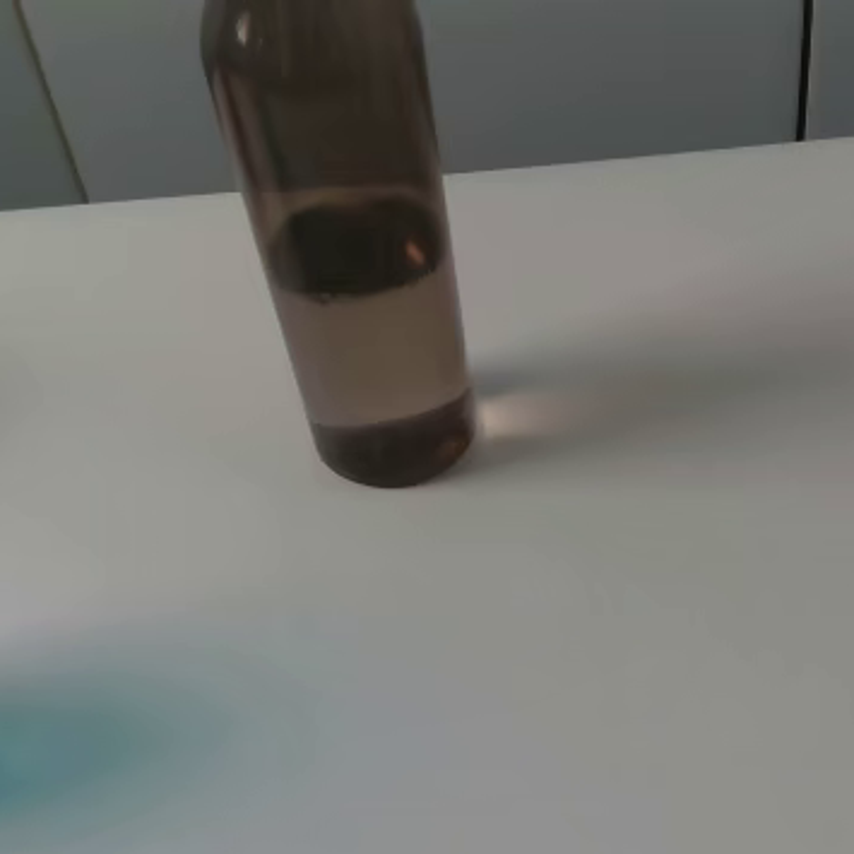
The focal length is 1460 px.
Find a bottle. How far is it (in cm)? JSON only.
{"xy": [316, 82], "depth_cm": 41.0}
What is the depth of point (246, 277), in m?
0.63
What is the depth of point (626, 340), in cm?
58.5
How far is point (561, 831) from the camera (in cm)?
43.3
